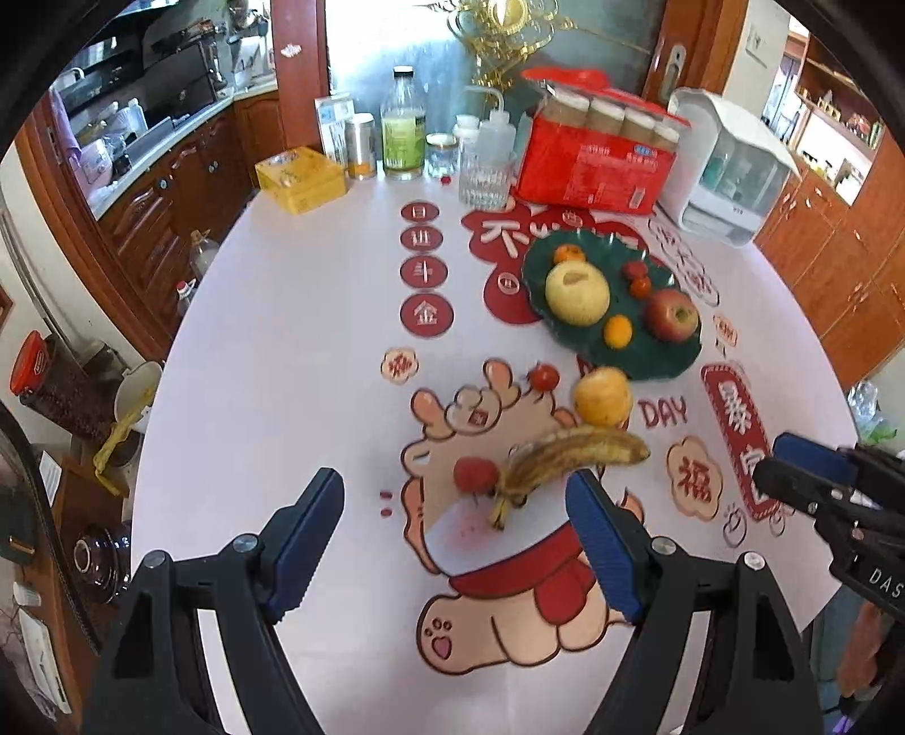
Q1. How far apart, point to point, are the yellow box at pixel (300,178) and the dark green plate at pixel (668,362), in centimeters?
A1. Approx. 56.2 cm

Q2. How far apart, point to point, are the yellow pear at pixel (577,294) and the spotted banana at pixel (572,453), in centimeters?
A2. Approx. 15.6 cm

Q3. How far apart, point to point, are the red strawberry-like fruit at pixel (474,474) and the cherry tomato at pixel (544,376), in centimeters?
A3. Approx. 11.5 cm

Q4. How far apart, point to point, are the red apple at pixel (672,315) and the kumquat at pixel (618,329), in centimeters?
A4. Approx. 7.3 cm

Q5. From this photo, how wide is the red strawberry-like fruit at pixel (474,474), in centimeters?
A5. Approx. 3.4 cm

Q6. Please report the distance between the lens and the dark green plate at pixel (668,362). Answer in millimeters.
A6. Approx. 338 mm

